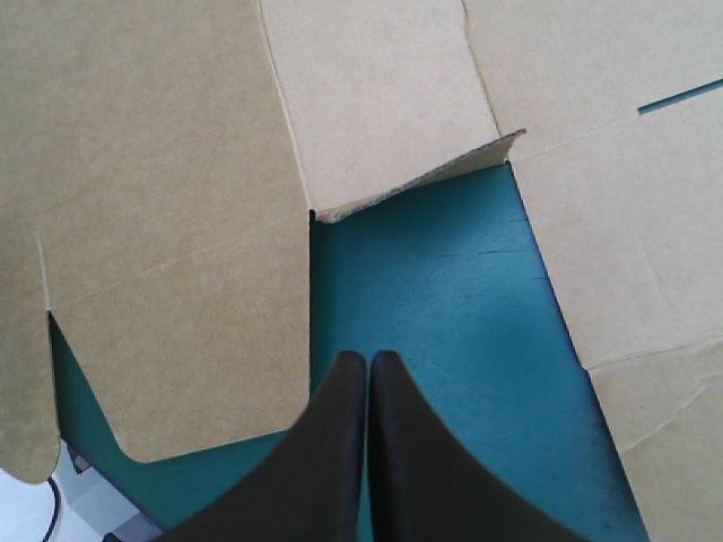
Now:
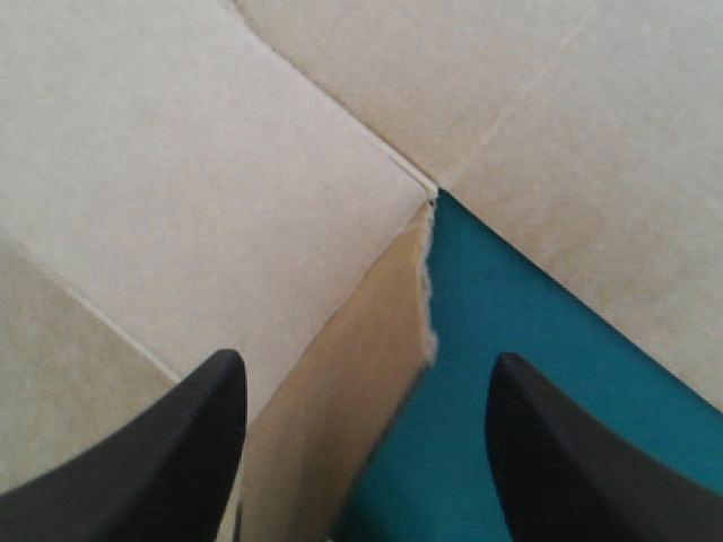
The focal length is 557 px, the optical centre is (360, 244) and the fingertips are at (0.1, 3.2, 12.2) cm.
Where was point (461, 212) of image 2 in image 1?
[509, 178]
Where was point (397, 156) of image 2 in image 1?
[495, 131]
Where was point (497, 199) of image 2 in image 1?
[533, 182]
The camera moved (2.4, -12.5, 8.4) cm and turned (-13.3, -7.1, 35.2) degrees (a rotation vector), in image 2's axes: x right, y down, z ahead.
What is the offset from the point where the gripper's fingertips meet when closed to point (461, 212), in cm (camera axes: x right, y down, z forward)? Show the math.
Match in image 1: (509, 178)
Lens distortion: small
With the camera's turn undone = (509, 178) rotated by (13.3, 7.1, -35.2) degrees = (481, -63)
Shift in y = -63 − 212 = -275 px
Pixels from centre = -63 − 244 = -307 px
Depth = (focal length × move down − pixels from centre × move ahead) / shift = (557 × (-12.5) − (-307) × 8.4) / (-275) = (-6962.5 − (-2578.8)) / (-275) = -4383.7 / (-275) = 15.9 cm
Right of the camera = (x − centre x) × depth / focal length = (461 − 360) × 15.9 / 557 = 2.9 cm
Down from the camera = (y − centre y) × depth / focal length = (212 − 244) × 15.9 / 557 = -0.9 cm
Offset = (right, down, depth) − fingertips = (2.9, -0.9, 15.9) − (0.1, 3.2, 12.2) = (2.8, -4.1, 3.7) cm
Between the fingers? no
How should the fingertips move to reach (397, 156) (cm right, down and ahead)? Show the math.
Match in image 1: (495, 131)
Lens distortion: small
With the camera's turn undone = (495, 131) rotated by (13.3, 7.1, -35.2) degrees = (438, -100)
Shift in y = -100 − 156 = -256 px
Pixels from centre = -100 − 244 = -344 px
Depth = (focal length × move down − pixels from centre × move ahead) / shift = (557 × (-12.5) − (-344) × 8.4) / (-256) = (-6962.5 − (-2889.6)) / (-256) = -4072.9 / (-256) = 15.9 cm
Right of the camera = (x − centre x) × depth / focal length = (397 − 360) × 15.9 / 557 = 1.1 cm
Down from the camera = (y − centre y) × depth / focal length = (156 − 244) × 15.9 / 557 = -2.5 cm
Offset = (right, down, depth) − fingertips = (1.1, -2.5, 15.9) − (0.1, 3.2, 12.2) = (1.0, -5.7, 3.7) cm
Between the fingers? no
